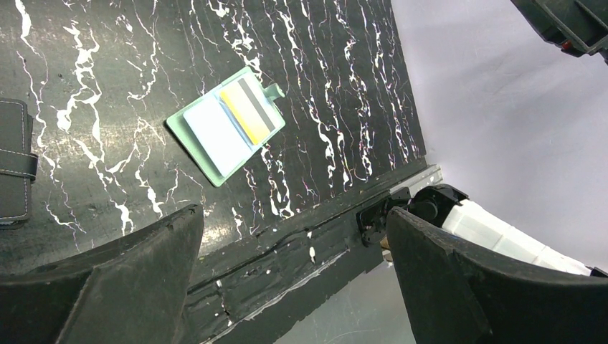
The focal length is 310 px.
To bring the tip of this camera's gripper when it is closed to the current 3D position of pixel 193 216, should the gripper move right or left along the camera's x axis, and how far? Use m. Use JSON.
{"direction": "left", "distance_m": 0.044}

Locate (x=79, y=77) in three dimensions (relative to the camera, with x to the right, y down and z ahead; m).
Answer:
(-0.225, -0.100, 0.315)

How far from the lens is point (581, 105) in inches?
23.92

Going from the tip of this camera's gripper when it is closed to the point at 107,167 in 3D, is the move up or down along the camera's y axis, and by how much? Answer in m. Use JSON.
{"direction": "up", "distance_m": 0.026}

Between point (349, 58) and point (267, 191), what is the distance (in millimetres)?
351

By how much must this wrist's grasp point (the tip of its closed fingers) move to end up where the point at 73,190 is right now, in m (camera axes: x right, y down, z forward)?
(-0.218, -0.002, 0.151)

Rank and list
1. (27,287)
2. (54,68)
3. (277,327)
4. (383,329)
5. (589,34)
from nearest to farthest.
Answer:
(27,287), (54,68), (589,34), (277,327), (383,329)

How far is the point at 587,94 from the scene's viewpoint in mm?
598

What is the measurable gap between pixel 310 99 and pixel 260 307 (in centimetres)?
34.3

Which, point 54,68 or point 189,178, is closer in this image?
point 54,68

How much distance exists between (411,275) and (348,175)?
0.476m

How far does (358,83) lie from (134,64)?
433mm

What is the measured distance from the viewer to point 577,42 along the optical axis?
33.4 centimetres

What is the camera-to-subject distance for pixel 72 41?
12.36 inches

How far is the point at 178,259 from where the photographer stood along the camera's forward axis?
118mm

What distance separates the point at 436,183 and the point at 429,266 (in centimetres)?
79.9

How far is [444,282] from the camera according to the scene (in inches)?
3.57

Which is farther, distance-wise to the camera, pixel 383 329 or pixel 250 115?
pixel 383 329

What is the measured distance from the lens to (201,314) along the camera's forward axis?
1.223ft

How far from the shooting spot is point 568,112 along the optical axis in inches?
24.56

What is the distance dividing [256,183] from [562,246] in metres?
0.716

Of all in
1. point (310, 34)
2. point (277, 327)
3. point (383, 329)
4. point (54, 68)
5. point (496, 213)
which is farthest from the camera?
point (496, 213)

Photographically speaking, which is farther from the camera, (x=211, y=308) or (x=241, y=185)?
(x=241, y=185)

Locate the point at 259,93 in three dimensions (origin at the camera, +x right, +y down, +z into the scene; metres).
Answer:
(-0.057, -0.120, 0.455)

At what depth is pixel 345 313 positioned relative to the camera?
0.539 metres

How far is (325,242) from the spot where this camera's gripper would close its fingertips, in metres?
0.395

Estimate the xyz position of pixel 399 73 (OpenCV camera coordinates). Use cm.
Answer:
(25.3, -25.3, 76.9)
